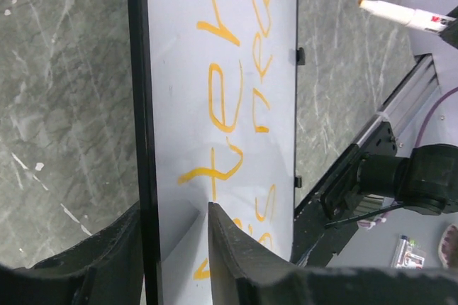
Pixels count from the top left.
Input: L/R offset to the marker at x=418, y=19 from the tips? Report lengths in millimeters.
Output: From here, 135 mm right.
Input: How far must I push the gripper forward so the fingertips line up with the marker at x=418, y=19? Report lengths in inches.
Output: Around 3.8 in to go.
